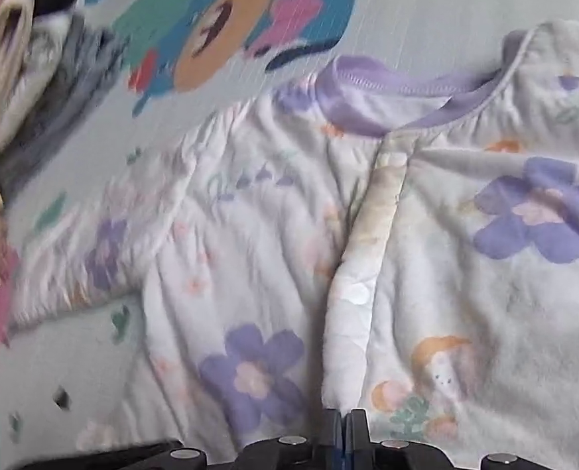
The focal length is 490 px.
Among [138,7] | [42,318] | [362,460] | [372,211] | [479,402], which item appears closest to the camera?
[362,460]

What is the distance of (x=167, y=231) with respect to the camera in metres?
0.281

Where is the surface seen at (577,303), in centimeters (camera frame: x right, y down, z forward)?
(8.8, 1.9, 13.1)

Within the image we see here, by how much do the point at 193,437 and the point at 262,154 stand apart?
154 millimetres

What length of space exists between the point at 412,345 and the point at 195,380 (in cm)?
11.2

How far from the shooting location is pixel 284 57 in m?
0.347

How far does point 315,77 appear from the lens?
27.4 centimetres

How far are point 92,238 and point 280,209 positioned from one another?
0.165 metres

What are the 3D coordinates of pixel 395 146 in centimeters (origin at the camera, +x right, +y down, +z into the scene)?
(4.9, -4.2, 22.5)

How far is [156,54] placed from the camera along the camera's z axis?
1.641 feet

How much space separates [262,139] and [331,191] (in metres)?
0.063

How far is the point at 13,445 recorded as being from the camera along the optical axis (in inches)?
13.24

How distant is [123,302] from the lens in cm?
31.9

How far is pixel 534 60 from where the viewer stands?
185mm

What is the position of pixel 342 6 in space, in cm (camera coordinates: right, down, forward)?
(3.6, -17.5, 34.3)

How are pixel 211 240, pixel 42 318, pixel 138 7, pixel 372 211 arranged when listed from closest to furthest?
pixel 372 211 → pixel 211 240 → pixel 42 318 → pixel 138 7

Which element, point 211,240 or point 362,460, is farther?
point 211,240

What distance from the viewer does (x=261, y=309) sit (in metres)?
0.225

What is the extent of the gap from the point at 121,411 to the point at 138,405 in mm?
16

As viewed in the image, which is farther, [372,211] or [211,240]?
[211,240]

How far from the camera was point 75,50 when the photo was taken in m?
0.490

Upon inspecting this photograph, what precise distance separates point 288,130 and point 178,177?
3.09 inches

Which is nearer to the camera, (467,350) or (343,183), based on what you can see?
(467,350)
